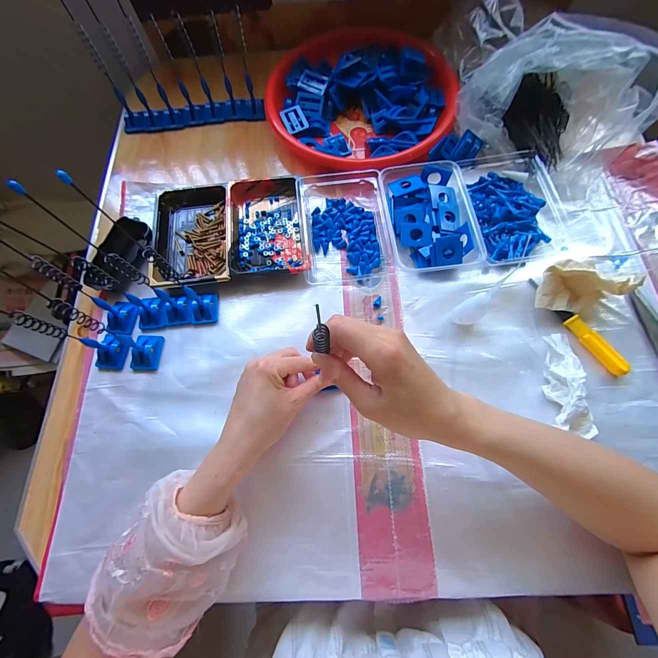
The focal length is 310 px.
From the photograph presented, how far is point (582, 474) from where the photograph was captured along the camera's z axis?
0.26 meters

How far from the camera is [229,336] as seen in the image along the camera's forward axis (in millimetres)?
404

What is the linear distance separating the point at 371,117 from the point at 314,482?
0.55 metres

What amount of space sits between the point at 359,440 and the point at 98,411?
1.040 ft

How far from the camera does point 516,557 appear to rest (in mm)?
319

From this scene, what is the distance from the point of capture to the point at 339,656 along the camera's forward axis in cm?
29.8

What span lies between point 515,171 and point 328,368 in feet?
1.43

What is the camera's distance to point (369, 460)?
34.6cm

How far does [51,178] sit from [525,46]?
4.630 feet

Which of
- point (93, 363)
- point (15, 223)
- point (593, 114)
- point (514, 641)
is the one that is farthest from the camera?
point (15, 223)

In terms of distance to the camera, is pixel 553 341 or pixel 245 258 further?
pixel 245 258

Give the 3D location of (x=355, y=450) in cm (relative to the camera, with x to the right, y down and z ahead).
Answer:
(3.0, 13.7, 35.0)

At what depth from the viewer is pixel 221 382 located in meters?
0.38

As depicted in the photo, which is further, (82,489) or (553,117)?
(553,117)

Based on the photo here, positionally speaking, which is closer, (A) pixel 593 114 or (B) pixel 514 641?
(B) pixel 514 641

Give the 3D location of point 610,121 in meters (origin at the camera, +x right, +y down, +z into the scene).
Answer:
(0.385, -0.284, 0.425)

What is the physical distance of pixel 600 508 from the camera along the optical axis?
0.26 meters

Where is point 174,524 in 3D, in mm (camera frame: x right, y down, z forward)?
(-130, 165, 262)

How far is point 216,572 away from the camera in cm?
27.4

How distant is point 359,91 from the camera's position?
506mm

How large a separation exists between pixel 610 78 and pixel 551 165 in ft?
0.41

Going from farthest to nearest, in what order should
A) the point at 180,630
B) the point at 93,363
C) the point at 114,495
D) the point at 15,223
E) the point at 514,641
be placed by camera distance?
1. the point at 15,223
2. the point at 93,363
3. the point at 114,495
4. the point at 514,641
5. the point at 180,630

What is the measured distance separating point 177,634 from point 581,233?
0.65 meters
